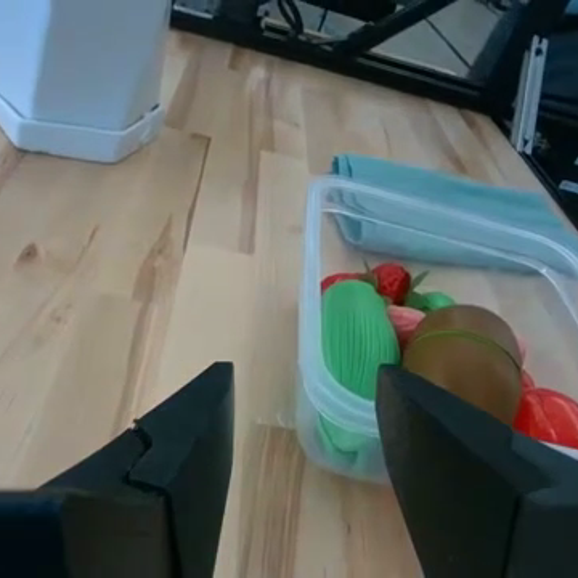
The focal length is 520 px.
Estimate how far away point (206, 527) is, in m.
0.078
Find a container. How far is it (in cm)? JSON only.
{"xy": [506, 272], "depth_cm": 40.8}
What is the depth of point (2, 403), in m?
0.227
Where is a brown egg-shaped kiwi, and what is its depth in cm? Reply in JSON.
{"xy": [459, 354], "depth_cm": 23.0}
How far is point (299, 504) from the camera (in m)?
0.227
